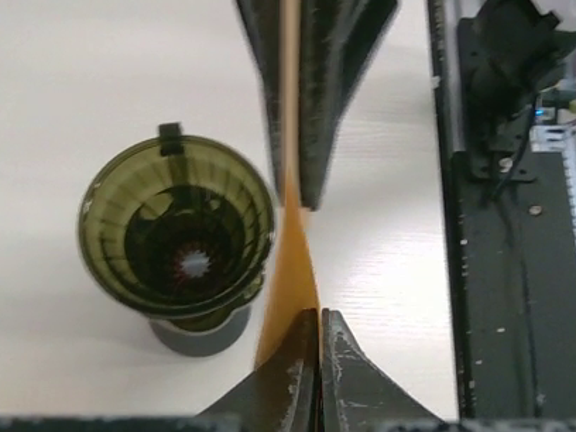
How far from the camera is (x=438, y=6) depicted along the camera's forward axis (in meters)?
0.641

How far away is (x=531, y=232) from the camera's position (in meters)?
0.532

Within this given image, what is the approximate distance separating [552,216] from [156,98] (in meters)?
0.419

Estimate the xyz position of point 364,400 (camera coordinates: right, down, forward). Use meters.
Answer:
(0.012, 0.029, 0.084)

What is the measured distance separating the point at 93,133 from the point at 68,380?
0.238 metres

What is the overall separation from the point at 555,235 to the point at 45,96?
52.7 cm

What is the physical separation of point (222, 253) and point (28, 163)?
0.909 feet

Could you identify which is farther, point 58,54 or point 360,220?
point 58,54

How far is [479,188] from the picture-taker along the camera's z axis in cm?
54.8

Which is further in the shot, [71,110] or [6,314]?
[71,110]

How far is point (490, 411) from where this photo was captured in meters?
0.468

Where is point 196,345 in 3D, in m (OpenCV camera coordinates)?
(-0.077, 0.110, 0.467)

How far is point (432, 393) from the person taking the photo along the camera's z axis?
476mm

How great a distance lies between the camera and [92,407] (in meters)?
0.463

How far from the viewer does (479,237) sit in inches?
20.84

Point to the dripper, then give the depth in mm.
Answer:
(177,228), 373 mm

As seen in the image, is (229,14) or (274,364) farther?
(229,14)

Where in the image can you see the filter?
(290,195)

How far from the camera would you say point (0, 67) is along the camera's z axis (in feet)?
1.921
